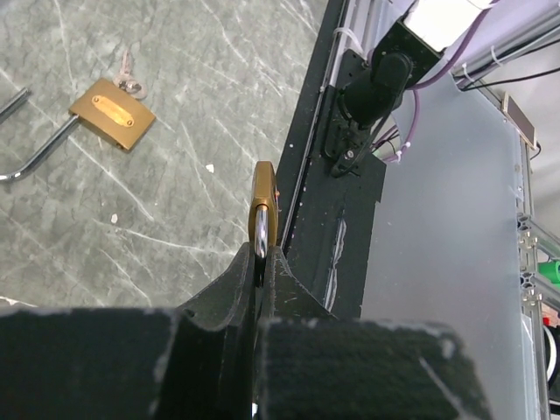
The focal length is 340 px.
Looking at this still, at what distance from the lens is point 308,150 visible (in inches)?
17.23

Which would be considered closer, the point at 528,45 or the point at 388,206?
the point at 388,206

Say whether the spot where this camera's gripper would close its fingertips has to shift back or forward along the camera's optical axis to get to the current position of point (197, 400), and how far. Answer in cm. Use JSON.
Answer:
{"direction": "back", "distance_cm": 10.1}

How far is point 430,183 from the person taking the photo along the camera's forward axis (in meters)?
0.55

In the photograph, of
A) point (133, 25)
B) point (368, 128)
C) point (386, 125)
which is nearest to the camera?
point (133, 25)

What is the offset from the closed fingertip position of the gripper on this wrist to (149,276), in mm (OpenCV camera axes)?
(-107, 39, 149)

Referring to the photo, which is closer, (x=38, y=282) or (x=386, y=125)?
(x=38, y=282)

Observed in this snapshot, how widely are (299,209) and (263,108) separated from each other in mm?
128

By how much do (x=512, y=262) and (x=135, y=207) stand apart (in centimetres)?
66.4

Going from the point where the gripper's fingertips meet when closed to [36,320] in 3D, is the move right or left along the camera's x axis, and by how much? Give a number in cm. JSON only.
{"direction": "left", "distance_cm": 1.8}

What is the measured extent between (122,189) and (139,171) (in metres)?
0.02

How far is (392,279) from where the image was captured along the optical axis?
0.45m

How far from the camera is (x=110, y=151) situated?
30.6 cm

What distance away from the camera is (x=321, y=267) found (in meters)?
0.40

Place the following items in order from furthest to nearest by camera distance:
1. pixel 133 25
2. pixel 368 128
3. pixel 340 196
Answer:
pixel 368 128
pixel 340 196
pixel 133 25

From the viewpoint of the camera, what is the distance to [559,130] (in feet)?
2.92

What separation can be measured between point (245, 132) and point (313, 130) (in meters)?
0.10

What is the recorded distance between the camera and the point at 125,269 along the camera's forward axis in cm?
29.0

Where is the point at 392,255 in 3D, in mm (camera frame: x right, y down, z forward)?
(154, 59, 463)

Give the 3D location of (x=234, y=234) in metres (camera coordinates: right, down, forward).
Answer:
(-0.046, 0.023, 0.350)

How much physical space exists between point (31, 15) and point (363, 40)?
451mm

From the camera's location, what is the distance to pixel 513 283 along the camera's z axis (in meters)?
0.62

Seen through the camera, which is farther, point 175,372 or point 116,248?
point 116,248

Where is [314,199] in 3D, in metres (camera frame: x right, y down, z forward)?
(0.043, -0.016, 0.416)

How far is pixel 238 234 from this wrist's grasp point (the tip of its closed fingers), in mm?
207

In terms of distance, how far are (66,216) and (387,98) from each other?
35.6 cm

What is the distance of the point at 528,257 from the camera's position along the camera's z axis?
67.4 centimetres
